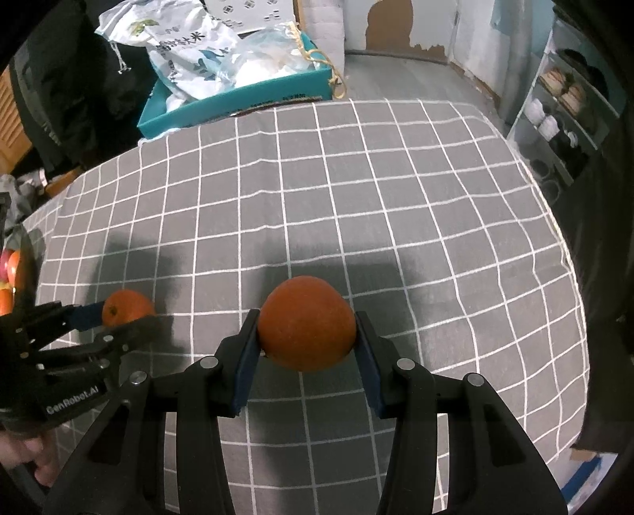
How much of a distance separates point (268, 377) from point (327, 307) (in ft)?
0.285

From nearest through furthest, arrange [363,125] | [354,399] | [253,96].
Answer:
[354,399]
[363,125]
[253,96]

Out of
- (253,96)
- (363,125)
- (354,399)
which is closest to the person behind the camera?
(354,399)

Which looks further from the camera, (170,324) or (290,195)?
(290,195)

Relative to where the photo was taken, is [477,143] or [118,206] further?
[118,206]

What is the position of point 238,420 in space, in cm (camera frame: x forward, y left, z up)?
(13.3, 4.6, -11.0)

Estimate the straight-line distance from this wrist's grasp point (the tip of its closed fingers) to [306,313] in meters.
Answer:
0.039

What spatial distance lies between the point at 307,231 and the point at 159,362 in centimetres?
15.9

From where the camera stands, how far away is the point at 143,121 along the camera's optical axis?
319mm

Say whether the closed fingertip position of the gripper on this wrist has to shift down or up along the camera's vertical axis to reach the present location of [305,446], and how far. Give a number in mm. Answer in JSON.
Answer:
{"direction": "down", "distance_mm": 85}

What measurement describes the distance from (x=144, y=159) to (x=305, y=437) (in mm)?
307

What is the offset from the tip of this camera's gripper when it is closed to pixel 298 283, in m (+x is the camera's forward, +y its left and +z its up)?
(-0.024, 0.004, 0.025)

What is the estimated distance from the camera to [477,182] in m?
0.178

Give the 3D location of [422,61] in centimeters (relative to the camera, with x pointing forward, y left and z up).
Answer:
(105.0, -73.2, 123.5)

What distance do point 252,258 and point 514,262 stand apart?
21.2 centimetres

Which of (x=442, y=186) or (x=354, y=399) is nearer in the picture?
(x=354, y=399)

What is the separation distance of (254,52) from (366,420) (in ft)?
1.677

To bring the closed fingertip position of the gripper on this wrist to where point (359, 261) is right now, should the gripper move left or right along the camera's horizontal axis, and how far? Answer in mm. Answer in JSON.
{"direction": "right", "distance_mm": 37}

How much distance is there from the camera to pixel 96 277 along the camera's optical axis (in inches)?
7.26

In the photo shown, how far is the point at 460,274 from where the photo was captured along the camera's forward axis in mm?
157

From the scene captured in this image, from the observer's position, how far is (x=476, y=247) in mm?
159

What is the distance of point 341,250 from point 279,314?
0.316 ft

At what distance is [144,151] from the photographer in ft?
0.712

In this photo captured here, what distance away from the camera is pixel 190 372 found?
0.065 m

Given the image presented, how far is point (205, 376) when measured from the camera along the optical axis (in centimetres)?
6.5

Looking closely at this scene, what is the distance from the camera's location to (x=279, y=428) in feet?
0.424

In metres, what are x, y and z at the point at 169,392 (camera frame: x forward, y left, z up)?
(0.061, 0.044, -0.044)
